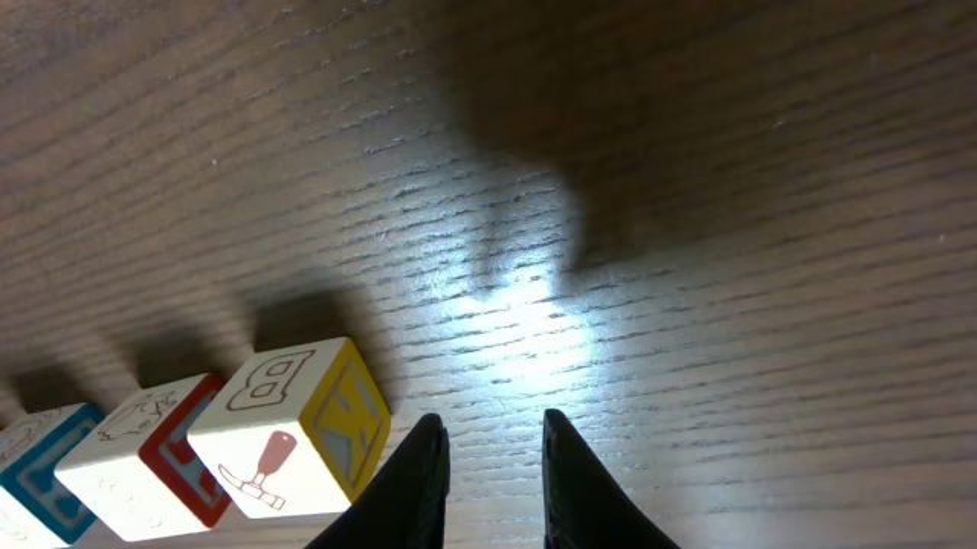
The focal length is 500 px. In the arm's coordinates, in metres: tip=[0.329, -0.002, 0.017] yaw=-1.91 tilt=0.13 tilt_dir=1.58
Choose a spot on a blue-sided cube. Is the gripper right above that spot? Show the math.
Blue-sided cube: pixel (46, 519)
Going straight down, the gripper lands at: (499, 359)
Error right in the image ≈ -0.123 m
Error up in the image ≈ -0.049 m
Image right, in the arm's axes = (cos(yaw), sin(yaw)) = (cos(-1.91), sin(-1.91)) = (-0.333, -0.943)
Image up, in the arm's axes = (-sin(yaw), cos(yaw)) = (0.943, -0.333)
Move = error right × image right + error up × image up = -0.123 × (-0.333, -0.943) + (-0.049) × (0.943, -0.333) = (-0.005, 0.132) m
Goal = tip + move = (0.329, -0.002) + (-0.005, 0.132) = (0.324, 0.130) m
Distance to move = √((-0.005)² + 0.132²) = 0.132 m
Lined up (within 0.02 m)? 0.132 ≥ 0.02, so no
